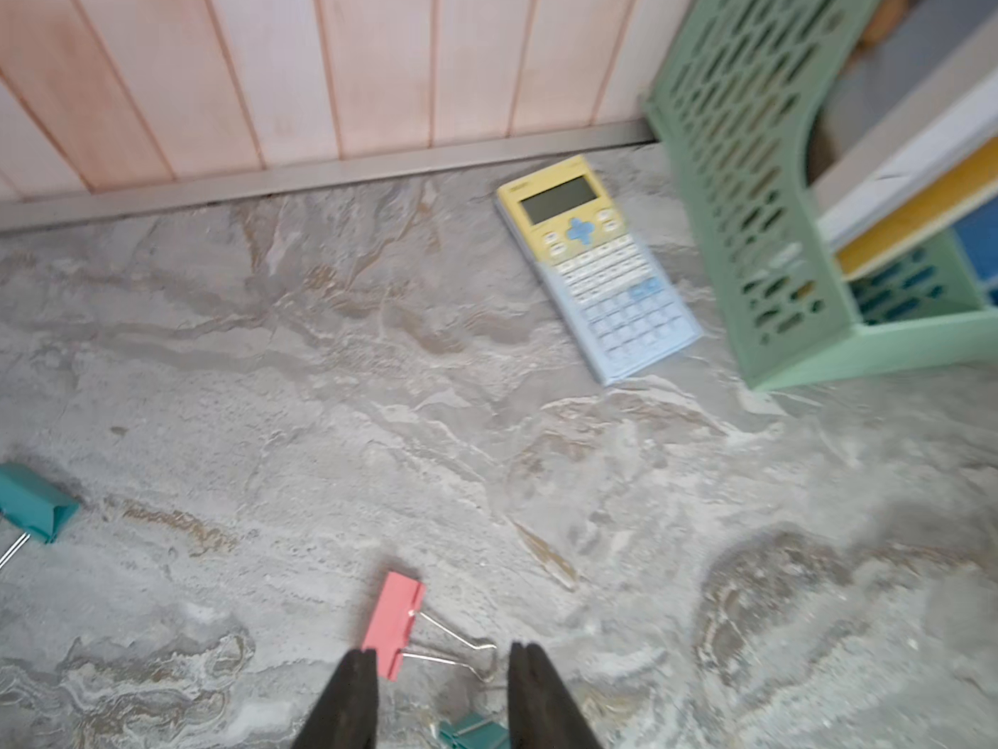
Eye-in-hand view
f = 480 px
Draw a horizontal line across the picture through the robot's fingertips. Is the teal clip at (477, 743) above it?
no

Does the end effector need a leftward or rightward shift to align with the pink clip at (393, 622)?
left

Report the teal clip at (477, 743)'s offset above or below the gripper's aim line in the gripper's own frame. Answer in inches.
down 6.8in

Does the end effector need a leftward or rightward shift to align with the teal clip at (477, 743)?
right

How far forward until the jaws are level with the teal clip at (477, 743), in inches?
about 3.1in

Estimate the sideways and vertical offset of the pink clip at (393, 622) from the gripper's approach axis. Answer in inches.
left 1.1in; down 5.7in

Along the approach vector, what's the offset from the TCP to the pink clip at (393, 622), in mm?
about 124mm

